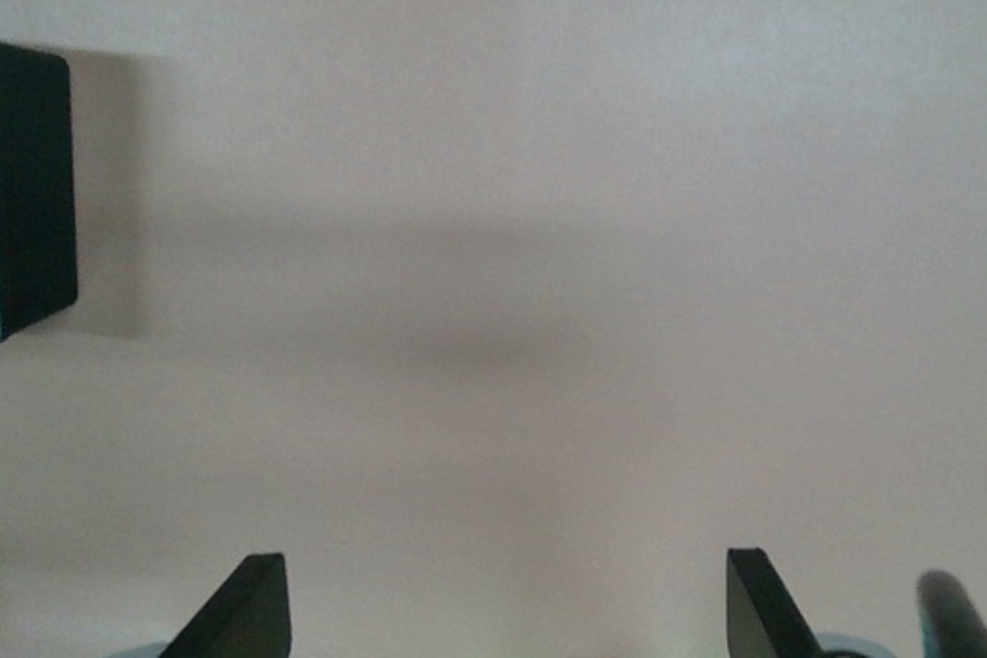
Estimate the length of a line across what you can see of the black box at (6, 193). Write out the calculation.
Real size ~ 22.6 cm
Edges: (6, 45), (6, 335)
Size in pixels = 335 - 45 = 290 px
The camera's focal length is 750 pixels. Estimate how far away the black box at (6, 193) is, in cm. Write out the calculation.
Distance from the camera = focal length * real size / size in pixels = 750 * 22.6 / 290 = 58.4 cm
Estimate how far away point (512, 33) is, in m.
0.60
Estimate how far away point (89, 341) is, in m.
0.70
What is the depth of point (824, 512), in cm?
67.1
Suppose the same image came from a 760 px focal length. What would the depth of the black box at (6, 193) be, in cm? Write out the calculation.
Distance from the camera = focal length * real size / size in pixels = 760 * 22.6 / 290 = 59.2 cm
